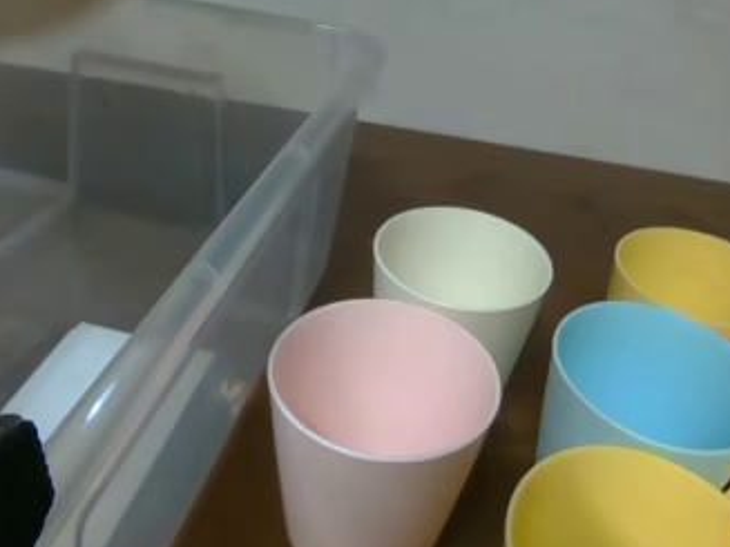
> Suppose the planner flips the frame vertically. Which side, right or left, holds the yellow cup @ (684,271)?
Right
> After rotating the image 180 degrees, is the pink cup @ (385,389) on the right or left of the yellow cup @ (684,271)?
Right
